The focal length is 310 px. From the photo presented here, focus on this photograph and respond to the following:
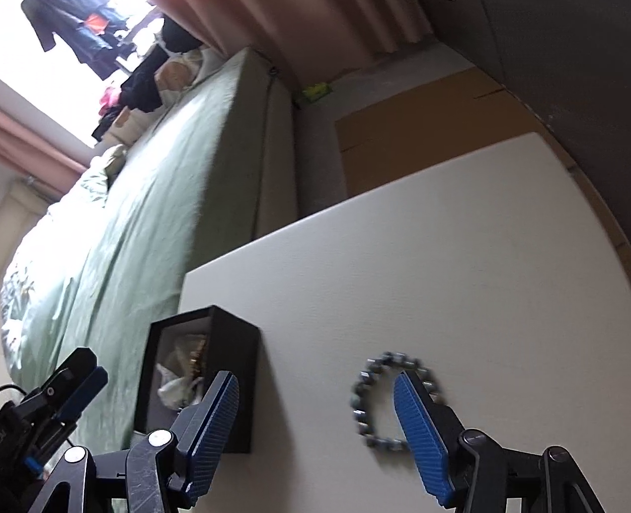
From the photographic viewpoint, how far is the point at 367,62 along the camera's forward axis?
1.246 meters

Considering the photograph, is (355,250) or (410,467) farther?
(355,250)

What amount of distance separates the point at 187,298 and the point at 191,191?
26.3 cm

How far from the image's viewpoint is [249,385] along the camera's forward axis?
0.758 feet

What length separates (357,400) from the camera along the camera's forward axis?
184 mm

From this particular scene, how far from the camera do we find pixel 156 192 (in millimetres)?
669

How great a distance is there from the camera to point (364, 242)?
0.249 m

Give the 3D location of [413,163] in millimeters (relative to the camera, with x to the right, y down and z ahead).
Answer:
(282, -277, 846)

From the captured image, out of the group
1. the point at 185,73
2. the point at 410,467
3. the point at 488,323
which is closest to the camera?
the point at 410,467

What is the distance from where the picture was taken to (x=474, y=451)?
0.200 ft

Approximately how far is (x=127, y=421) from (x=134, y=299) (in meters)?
0.207

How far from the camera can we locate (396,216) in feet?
0.800

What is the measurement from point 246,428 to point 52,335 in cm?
90.0

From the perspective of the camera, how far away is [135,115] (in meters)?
1.414

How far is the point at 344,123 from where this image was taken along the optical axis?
1148 millimetres

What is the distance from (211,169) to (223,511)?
555 mm

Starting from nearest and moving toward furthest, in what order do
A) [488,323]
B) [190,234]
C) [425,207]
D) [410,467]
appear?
[410,467] < [488,323] < [425,207] < [190,234]

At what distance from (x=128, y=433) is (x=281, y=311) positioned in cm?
27.2

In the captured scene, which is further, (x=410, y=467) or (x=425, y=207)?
(x=425, y=207)

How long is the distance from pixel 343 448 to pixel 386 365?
62 millimetres

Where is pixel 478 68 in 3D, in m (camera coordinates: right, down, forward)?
(0.621, -0.757, 0.920)

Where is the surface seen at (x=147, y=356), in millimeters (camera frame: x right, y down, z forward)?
(-160, 90, 250)

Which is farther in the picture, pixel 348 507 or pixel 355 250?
pixel 355 250
